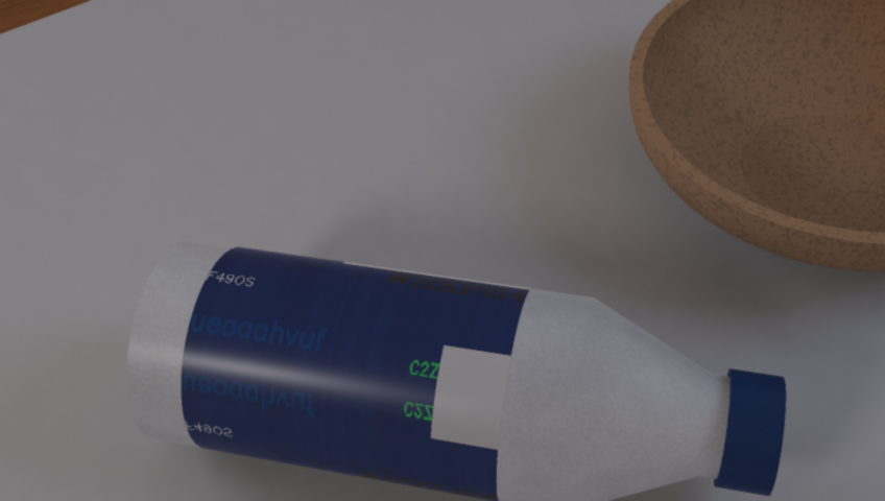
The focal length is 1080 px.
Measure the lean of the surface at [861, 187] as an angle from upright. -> 90°
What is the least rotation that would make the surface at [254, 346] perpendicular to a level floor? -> 60°
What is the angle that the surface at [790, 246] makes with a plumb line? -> 14°
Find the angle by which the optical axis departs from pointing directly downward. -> 42°
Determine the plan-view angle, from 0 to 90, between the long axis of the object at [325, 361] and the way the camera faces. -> 73°
